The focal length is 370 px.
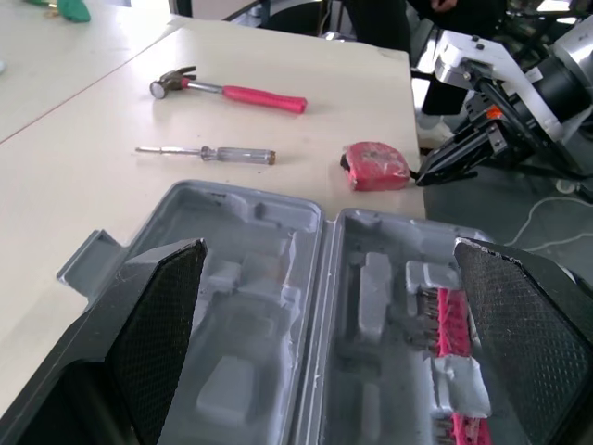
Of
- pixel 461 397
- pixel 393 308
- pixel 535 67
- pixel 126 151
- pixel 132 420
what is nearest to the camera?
pixel 132 420

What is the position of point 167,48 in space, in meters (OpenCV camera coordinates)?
(-0.192, -0.253, 0.537)

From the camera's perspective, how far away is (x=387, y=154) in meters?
0.351

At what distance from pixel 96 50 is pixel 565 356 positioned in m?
0.605

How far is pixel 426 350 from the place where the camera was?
0.685 ft

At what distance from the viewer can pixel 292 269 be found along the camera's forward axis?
235 mm

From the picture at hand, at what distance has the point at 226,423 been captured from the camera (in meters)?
0.174

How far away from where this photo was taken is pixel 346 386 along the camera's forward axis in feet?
0.621

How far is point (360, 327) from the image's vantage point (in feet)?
0.684

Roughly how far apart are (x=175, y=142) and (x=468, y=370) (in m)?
0.312

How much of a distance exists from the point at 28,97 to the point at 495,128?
0.459m

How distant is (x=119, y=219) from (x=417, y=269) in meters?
0.217

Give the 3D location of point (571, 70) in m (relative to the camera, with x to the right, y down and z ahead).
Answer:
(0.200, -0.109, 0.265)

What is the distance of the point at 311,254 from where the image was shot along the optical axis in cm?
24.4

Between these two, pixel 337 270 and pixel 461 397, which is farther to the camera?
pixel 337 270

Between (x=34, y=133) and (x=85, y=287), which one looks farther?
(x=34, y=133)

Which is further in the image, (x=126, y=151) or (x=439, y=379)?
(x=126, y=151)

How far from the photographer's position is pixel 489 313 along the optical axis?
0.085m

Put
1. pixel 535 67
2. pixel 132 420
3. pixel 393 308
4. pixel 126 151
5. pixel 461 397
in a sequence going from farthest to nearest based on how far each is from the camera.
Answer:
1. pixel 126 151
2. pixel 535 67
3. pixel 393 308
4. pixel 461 397
5. pixel 132 420

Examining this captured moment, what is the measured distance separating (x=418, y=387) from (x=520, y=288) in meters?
0.144

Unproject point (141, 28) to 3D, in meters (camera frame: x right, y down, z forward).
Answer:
(-0.254, -0.311, 0.591)

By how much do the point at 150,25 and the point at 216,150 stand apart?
1.338 ft

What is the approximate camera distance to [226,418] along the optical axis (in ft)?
0.573
